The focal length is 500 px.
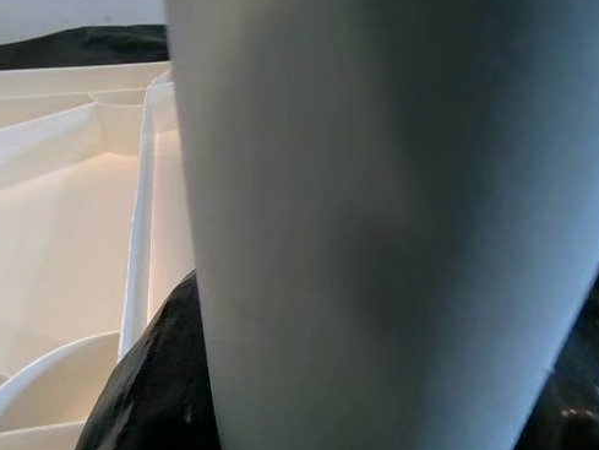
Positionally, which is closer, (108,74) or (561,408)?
(561,408)

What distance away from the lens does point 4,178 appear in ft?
0.744

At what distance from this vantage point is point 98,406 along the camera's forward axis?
2.42 inches

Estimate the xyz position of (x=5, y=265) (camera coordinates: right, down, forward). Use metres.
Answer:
(-0.107, 0.015, 0.178)

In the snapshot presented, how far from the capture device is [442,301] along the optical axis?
0.052 metres

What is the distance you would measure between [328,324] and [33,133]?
9.19 inches

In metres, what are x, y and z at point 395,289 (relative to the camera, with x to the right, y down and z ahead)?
(0.010, 0.007, 0.051)

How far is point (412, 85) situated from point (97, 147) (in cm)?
23.6

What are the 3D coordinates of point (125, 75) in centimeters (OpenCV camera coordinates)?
(-10.1, -8.7, 28.3)

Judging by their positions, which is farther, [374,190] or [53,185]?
[53,185]

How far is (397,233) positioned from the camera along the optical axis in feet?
0.159

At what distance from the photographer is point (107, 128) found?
9.91 inches

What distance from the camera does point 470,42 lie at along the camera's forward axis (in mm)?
41

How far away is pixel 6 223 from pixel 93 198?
0.035m

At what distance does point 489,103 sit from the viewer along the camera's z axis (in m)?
0.043

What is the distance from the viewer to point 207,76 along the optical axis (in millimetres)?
50

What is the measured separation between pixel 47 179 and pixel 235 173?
214 mm

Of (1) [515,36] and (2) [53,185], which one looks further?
(2) [53,185]

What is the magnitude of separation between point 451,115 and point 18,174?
23.8 cm

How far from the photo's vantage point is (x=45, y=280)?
0.169 m

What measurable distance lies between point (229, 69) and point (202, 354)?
0.036m
